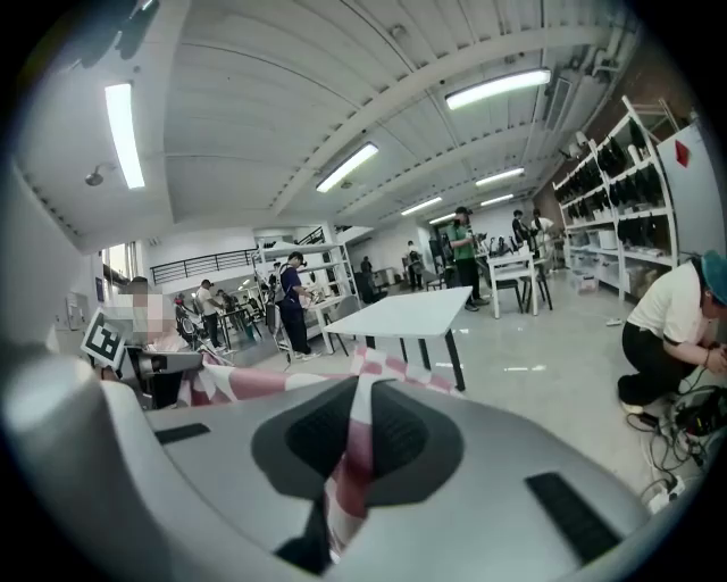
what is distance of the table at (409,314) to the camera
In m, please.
0.836 m.
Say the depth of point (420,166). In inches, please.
It's about 116.9 in away.
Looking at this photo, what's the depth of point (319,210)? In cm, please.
Roughly 417.1 cm.
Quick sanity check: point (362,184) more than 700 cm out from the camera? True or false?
False.
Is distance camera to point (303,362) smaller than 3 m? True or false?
True.
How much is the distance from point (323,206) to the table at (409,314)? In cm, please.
Somewhere around 408.6 cm.
